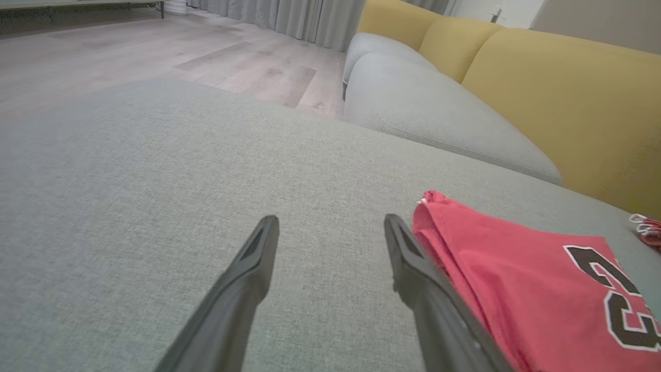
What distance separates the garment seen at (x=527, y=299) from the camera?
17.7 centimeters
So how far away from us is the spot at pixel (x=484, y=223) in this picture?
23.5 centimeters
I'd like the distance from the camera to the yellow backrest seen at (x=570, y=102).
79.7 centimeters
From where the camera sits, does the spot at pixel (x=402, y=309) lie nearer than the spot at pixel (x=430, y=108)?
yep
Who's farther from the camera here, the spot at pixel (x=225, y=308) or the spot at pixel (x=348, y=318)?
the spot at pixel (x=348, y=318)
Could you tell me how far apart the spot at pixel (x=225, y=308) and the spot at pixel (x=402, y=309) really are?
15.3 centimeters
